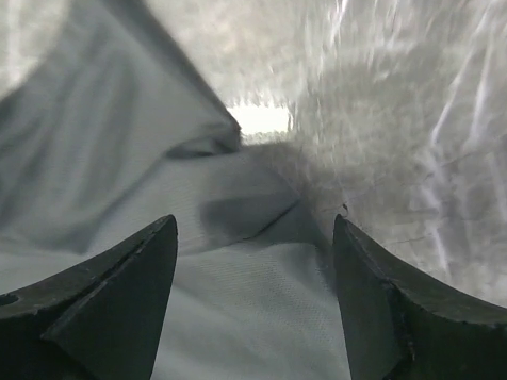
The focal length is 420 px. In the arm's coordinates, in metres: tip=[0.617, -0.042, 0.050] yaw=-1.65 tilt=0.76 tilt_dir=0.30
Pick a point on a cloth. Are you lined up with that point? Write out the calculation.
Cloth: at (114, 139)
Where the gripper would land, going straight down: (279, 207)
Offset right in the image ≈ -0.082 m
Offset up in the image ≈ 0.027 m
Image right, in the arm's axes = (cos(yaw), sin(yaw)) = (cos(-1.65), sin(-1.65)) = (-0.079, -0.997)
Image up, in the arm's axes = (-sin(yaw), cos(yaw)) = (0.997, -0.079)
Move = offset right × image right + offset up × image up = -0.082 × (-0.079, -0.997) + 0.027 × (0.997, -0.079) = (0.033, 0.080) m
Target = tip + move = (0.617, -0.042) + (0.033, 0.080) = (0.650, 0.038) m
Length of the move = √(0.033² + 0.080²) = 0.087 m
Lined up (within 0.02 m)? 0.087 ≥ 0.02, so no
